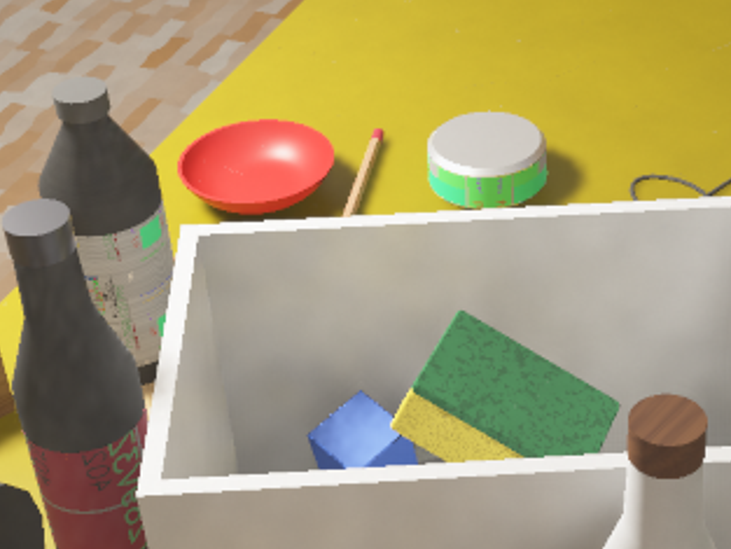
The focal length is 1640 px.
- Quick one: depth of the sponge located at (500,400)? Tell me briefly.
- Its depth is about 76.6 cm.
- Estimate how far the sponge located at (500,400) lies from the bottle located at (113,218) in the physical scene. Tell me briefly.
- Around 29.0 cm, point to point.
- Camera distance of the spot at pixel (94,454)? Tell me briefly.
- It's 80.2 cm away.
- is the spot at pixel (517,155) nearer to camera compared to the bottle located at (113,218)
- no
- Work out how far the cube located at (360,438) is from the camera's viewpoint. Tell me briefly.
- The depth is 84.5 cm.
- Does the gap between the lens and the spot at pixel (1,393) exceed 70 cm?
- yes
